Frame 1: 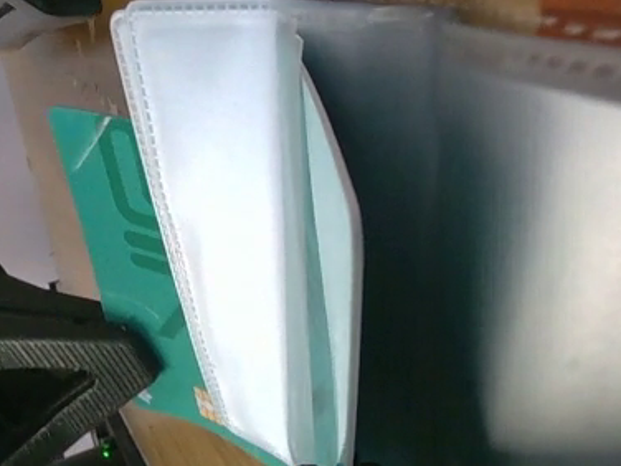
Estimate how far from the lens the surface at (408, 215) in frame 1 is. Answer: 3.4 in
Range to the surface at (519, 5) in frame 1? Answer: 2.5 in
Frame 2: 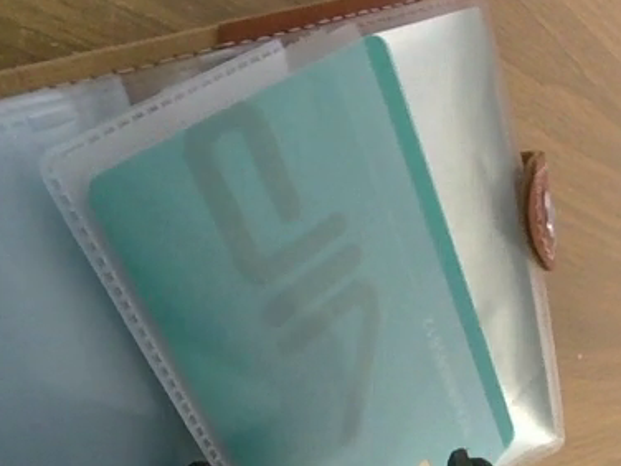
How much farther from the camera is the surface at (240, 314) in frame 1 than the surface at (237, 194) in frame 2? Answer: 1.3 in
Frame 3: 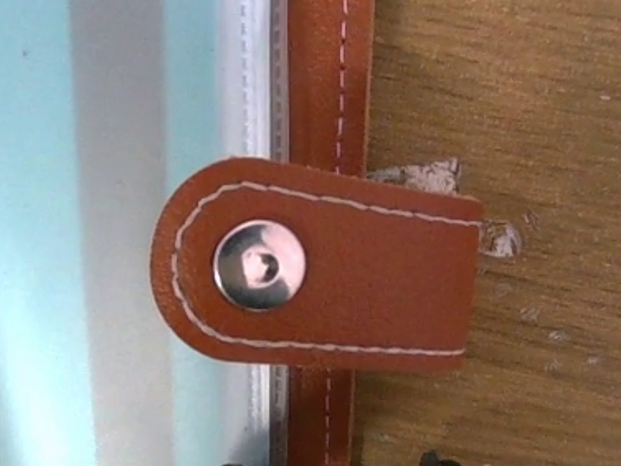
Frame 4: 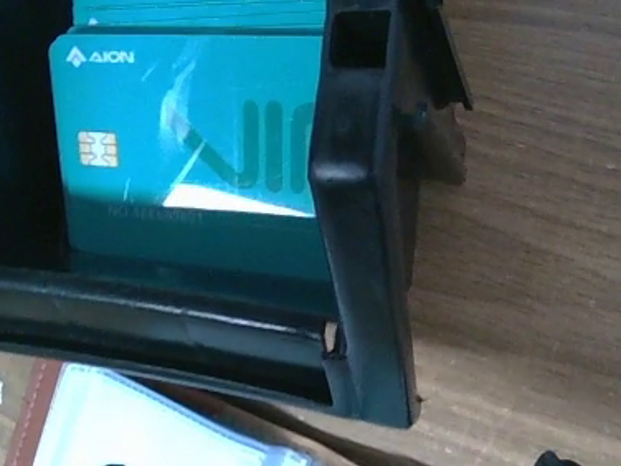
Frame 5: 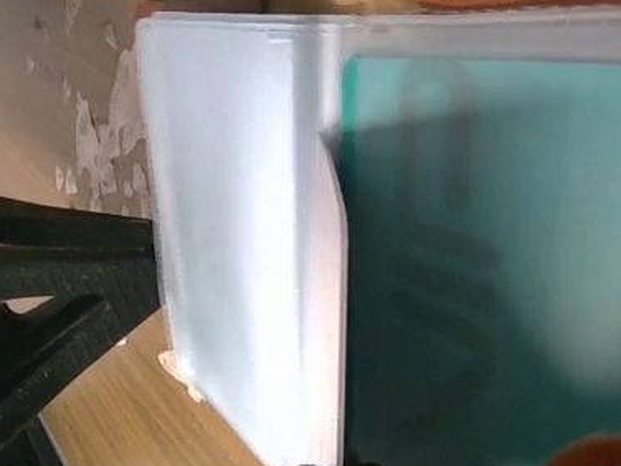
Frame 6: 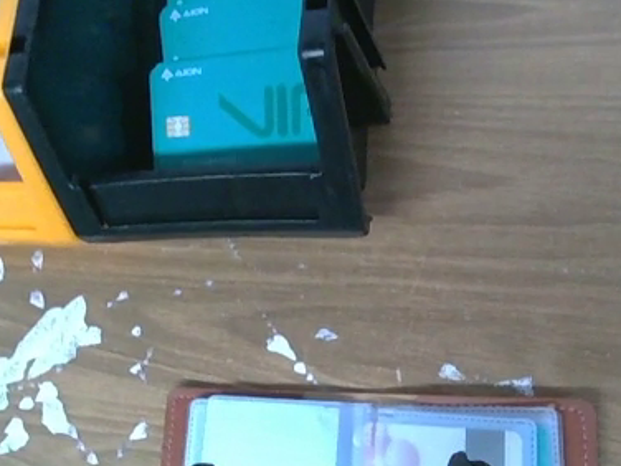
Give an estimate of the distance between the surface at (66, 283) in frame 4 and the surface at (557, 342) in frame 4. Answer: 4.0 in
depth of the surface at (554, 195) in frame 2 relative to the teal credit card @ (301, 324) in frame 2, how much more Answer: 3.5 in
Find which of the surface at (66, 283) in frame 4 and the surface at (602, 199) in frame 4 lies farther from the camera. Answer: the surface at (602, 199) in frame 4
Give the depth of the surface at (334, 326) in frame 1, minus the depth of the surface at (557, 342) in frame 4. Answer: -1.9 in
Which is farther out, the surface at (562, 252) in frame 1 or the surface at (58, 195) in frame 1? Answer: the surface at (58, 195) in frame 1
